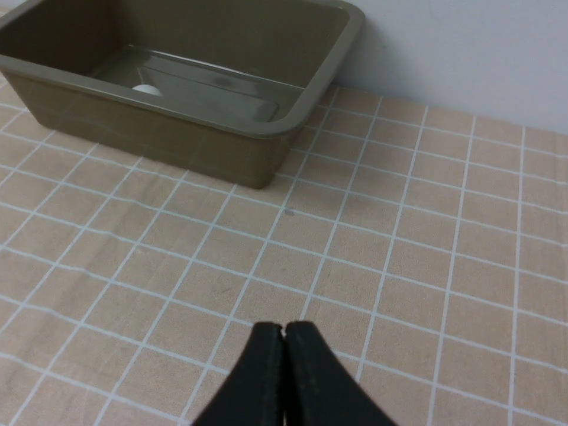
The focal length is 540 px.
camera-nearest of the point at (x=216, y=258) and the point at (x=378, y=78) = The point at (x=216, y=258)
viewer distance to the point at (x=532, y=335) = 38.7 centimetres
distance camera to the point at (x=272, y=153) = 43.5 centimetres
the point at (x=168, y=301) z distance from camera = 39.0 centimetres
